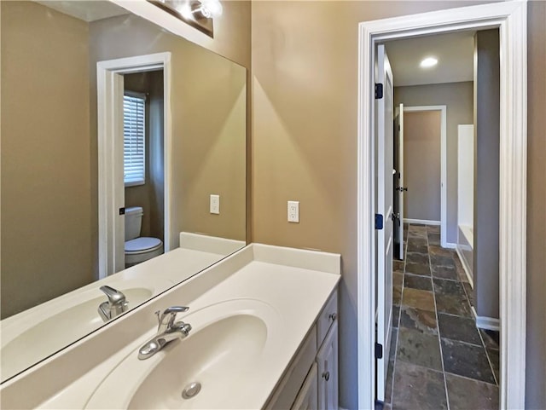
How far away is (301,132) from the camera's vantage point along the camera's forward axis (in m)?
1.61

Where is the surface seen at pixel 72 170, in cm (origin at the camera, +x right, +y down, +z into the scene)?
(-58, -10, 85)

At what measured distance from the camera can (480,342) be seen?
231 centimetres

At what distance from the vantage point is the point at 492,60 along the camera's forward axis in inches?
92.5

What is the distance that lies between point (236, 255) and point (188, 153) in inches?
23.7

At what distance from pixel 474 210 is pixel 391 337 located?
131 centimetres

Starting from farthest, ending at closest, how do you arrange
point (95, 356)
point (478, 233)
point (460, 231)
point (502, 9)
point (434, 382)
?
point (460, 231) → point (478, 233) → point (434, 382) → point (502, 9) → point (95, 356)

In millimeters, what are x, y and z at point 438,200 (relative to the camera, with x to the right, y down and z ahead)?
(3355, -87, 5992)

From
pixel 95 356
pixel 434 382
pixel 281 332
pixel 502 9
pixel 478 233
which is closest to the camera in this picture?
pixel 95 356

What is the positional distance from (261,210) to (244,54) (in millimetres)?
891

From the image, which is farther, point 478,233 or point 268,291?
point 478,233

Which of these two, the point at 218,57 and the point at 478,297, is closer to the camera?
the point at 218,57

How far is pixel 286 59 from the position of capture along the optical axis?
5.33ft

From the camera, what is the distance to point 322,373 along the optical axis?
4.14 ft

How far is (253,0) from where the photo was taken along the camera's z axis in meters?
1.68

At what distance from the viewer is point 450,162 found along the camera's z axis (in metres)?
4.80

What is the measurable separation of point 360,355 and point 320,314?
1.90ft

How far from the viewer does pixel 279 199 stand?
1.71 metres

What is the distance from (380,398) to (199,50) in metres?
2.12

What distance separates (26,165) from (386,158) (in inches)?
68.7

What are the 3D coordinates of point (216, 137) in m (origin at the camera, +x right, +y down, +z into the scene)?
(-0.30, -0.35, 1.55)

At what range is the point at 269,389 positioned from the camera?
30.0 inches

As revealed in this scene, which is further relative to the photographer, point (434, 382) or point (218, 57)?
point (434, 382)
